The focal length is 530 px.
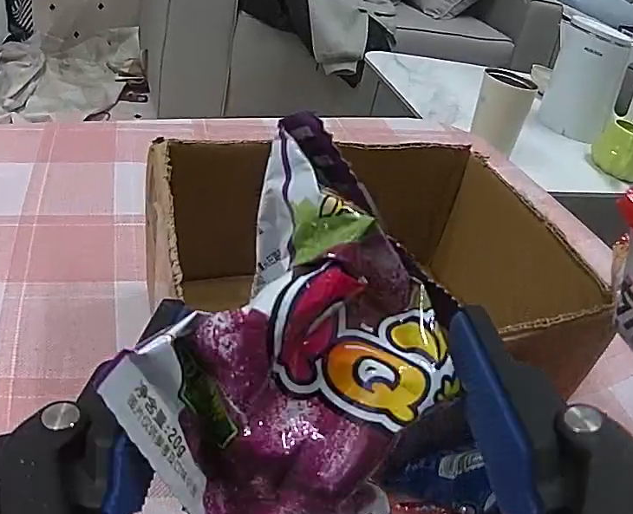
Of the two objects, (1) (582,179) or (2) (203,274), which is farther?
(1) (582,179)

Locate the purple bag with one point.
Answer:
[312,386]

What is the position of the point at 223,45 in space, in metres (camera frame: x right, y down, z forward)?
(-0.304, -0.673, 1.600)

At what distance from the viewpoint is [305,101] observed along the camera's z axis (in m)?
1.80

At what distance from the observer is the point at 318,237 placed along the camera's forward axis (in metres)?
0.10

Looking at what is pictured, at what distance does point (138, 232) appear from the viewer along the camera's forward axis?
0.45 m

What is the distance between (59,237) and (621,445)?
44.6 cm

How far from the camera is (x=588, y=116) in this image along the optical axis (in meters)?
1.11

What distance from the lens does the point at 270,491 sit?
0.10 m

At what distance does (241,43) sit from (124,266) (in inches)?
54.87

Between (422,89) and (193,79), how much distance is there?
0.81 meters

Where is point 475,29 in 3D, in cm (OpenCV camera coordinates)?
(66.6, -92.7, 199.9)

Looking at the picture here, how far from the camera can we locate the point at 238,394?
93mm

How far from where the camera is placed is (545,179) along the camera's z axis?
94.6 cm

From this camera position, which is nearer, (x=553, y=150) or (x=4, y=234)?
(x=4, y=234)

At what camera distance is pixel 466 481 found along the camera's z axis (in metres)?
0.24

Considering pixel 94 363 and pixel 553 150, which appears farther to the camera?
pixel 553 150

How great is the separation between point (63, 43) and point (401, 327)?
8.323 ft

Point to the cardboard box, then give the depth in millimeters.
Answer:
(520, 264), 347 millimeters
